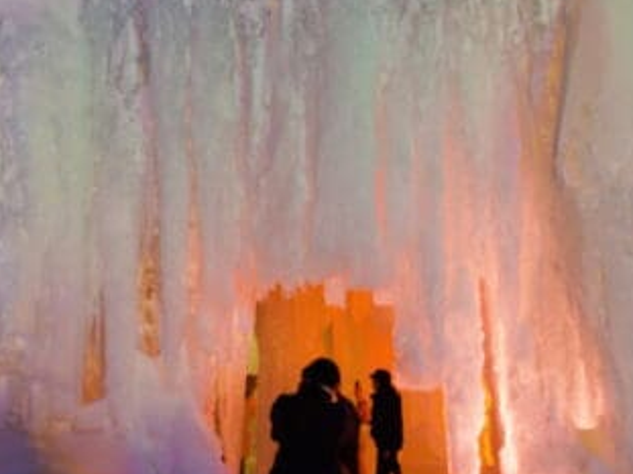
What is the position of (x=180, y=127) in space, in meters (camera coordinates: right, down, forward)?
(-0.98, -0.78, 7.49)

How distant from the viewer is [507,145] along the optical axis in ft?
23.5

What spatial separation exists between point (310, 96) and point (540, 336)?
7.16 feet

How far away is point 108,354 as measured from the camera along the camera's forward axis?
288 inches

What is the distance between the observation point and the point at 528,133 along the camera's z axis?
7.06m

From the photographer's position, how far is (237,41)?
7.44m

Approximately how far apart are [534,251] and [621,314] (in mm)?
689

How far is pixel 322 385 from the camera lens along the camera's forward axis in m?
6.10

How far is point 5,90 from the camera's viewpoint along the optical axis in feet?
24.5

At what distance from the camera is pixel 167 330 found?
7.37 meters

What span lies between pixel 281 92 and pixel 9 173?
204cm

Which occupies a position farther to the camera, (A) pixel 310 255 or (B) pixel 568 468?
(A) pixel 310 255

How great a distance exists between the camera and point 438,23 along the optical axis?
725 cm

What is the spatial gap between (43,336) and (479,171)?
316 centimetres

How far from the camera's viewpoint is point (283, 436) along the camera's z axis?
5987 mm

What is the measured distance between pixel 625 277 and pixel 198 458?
9.41 ft

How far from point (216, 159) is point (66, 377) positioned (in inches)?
74.0

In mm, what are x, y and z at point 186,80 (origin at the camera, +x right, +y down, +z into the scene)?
(-932, -1106, 7464)

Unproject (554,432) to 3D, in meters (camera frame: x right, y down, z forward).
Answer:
(1.35, 1.16, 6.65)
